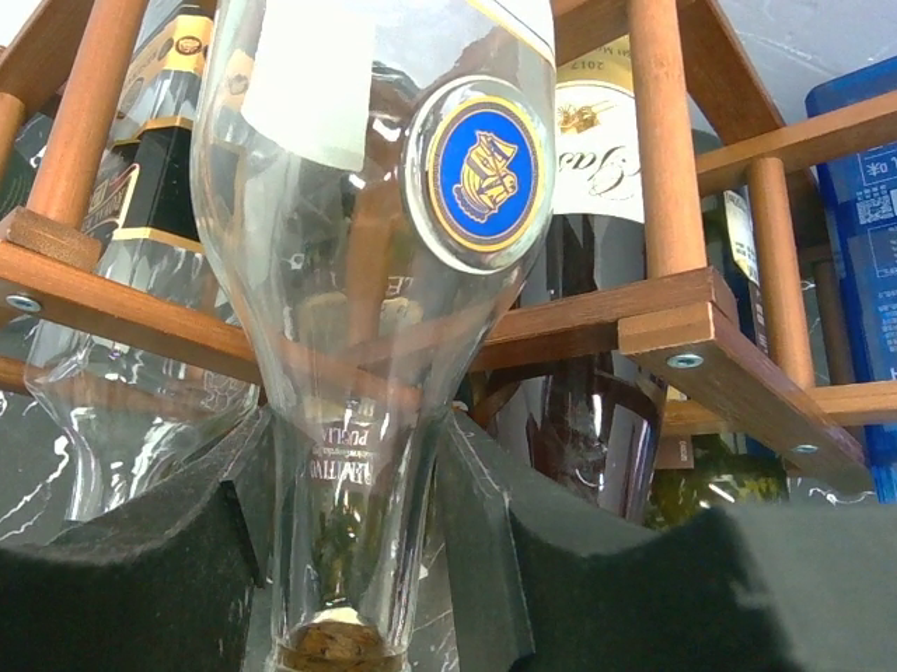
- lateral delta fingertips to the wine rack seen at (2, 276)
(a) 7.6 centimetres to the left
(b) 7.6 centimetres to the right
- a
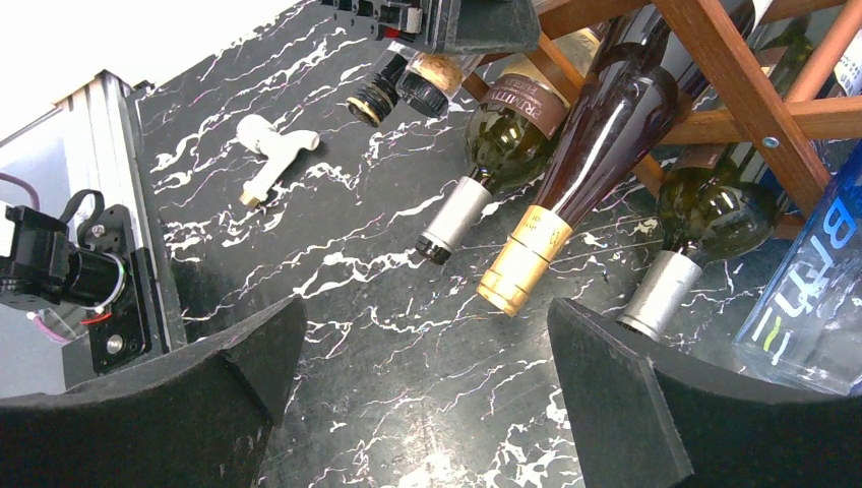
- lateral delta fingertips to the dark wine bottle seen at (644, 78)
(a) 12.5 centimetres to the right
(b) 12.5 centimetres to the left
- a
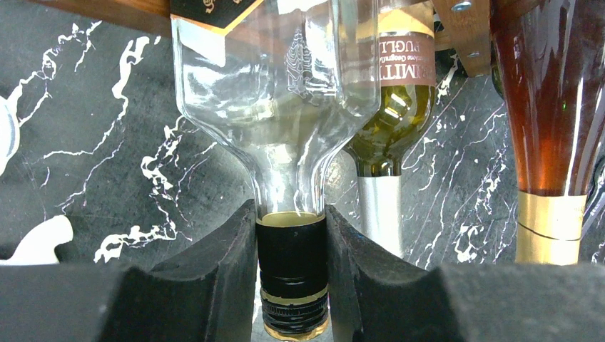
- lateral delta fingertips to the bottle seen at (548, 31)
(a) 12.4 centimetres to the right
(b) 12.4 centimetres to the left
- a
